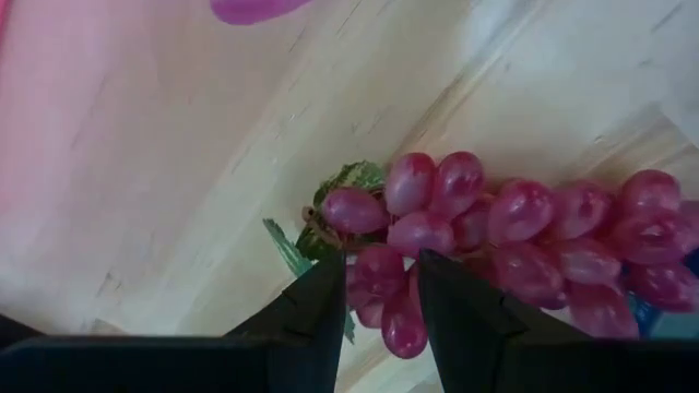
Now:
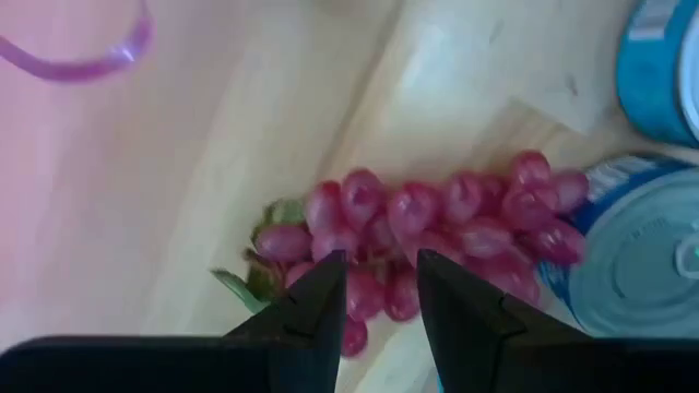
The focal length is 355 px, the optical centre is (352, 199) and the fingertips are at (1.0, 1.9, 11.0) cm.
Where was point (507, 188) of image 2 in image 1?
[622, 210]
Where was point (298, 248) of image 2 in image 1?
[368, 221]
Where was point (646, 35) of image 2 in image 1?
out of view
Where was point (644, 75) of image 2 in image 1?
out of view
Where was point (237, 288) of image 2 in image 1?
[286, 245]
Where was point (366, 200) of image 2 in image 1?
[466, 190]
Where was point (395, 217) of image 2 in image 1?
[498, 219]
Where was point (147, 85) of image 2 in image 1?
out of view
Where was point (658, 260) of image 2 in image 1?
out of view
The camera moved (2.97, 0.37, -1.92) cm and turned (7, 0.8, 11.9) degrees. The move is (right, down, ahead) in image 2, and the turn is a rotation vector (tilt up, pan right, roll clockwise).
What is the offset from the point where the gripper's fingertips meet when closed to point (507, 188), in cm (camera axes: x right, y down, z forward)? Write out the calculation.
In image 1: (622, 210)
Lens distortion: small
Corrected for the turn = (622, 210) rotated by (-7, -0.8, -11.9) degrees = (616, 198)
Parallax in x = 616 − 507 = 109 px
Pixels from centre = 616 − 352 = 264 px
Depth = (focal length × move right − pixels from centre × move ahead) / parallax = (355 × 2.97 − 264 × (-1.92)) / 109 = (1054.35 − (-506.88)) / 109 = 1561.23 / 109 = 14.3 cm
Right of the camera = (x − centre x) × depth / focal length = (507 − 352) × 14.3 / 355 = 6.2 cm
Down from the camera = (y − centre y) × depth / focal length = (188 − 199) × 14.3 / 355 = -0.4 cm
Offset = (right, down, depth) − fingertips = (6.2, -0.4, 14.3) − (1.0, 1.9, 11.0) = (5.2, -2.3, 3.3) cm
Is that point where the fingertips would close? no
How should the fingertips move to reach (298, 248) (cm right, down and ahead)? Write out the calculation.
In image 1: (368, 221)
Lens distortion: small
Corrected for the turn = (368, 221) rotated by (-7, -0.8, -11.9) degrees = (372, 261)
Parallax in x = 372 − 298 = 74 px
Pixels from centre = 372 − 352 = 20 px
Depth = (focal length × move right − pixels from centre × move ahead) / parallax = (355 × 2.97 − 20 × (-1.92)) / 74 = (1054.35 − (-38.4)) / 74 = 1092.75 / 74 = 14.8 cm
Right of the camera = (x − centre x) × depth / focal length = (298 − 352) × 14.8 / 355 = -2.3 cm
Down from the camera = (y − centre y) × depth / focal length = (248 − 199) × 14.8 / 355 = 2.0 cm
Offset = (right, down, depth) − fingertips = (-2.3, 2.0, 14.8) − (1.0, 1.9, 11.0) = (-3.3, 0.1, 3.8) cm
Is that point where the fingertips would close? no
